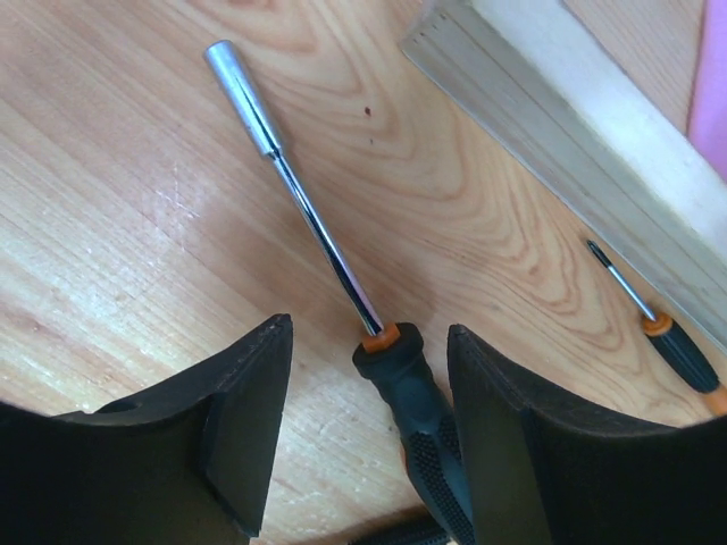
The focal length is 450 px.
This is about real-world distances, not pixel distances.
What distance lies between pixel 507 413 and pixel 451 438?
0.076 m

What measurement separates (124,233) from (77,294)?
2.5cm

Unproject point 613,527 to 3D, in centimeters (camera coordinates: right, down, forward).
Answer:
(2.9, 3.0, 5.2)

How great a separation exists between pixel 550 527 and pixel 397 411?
88mm

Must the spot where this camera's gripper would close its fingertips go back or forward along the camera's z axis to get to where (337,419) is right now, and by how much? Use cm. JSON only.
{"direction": "forward", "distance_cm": 1.9}

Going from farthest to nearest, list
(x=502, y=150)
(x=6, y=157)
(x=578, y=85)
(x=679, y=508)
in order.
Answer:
(x=502, y=150), (x=6, y=157), (x=578, y=85), (x=679, y=508)

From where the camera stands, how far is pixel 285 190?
0.475 feet

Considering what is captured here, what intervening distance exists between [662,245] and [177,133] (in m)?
0.155

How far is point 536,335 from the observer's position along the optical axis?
178 millimetres

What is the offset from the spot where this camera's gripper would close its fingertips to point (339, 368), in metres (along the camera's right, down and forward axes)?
(-0.011, 0.015, 0.014)

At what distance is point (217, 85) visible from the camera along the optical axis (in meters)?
0.134

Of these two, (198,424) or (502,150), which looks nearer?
(198,424)

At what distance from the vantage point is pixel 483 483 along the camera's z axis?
0.099 metres

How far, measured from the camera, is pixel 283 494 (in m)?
0.171

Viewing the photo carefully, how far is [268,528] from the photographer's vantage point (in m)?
0.173

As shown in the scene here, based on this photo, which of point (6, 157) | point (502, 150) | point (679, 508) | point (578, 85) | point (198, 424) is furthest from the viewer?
point (502, 150)

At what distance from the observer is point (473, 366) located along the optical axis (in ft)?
0.361

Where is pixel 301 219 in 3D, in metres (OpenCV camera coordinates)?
(-0.023, -0.019, 0.148)

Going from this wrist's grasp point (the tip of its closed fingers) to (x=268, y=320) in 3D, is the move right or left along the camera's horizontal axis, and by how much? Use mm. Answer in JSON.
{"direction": "left", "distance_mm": 32}

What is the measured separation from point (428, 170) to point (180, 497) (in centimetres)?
12.1

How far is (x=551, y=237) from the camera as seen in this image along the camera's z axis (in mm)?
169

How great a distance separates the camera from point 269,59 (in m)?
0.135

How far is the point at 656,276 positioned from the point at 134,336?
0.190 metres

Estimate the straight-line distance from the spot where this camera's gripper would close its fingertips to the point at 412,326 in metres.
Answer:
0.019

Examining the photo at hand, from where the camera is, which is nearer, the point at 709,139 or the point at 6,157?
the point at 6,157

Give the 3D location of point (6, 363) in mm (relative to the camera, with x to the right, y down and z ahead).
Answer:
(-116, 28, 139)
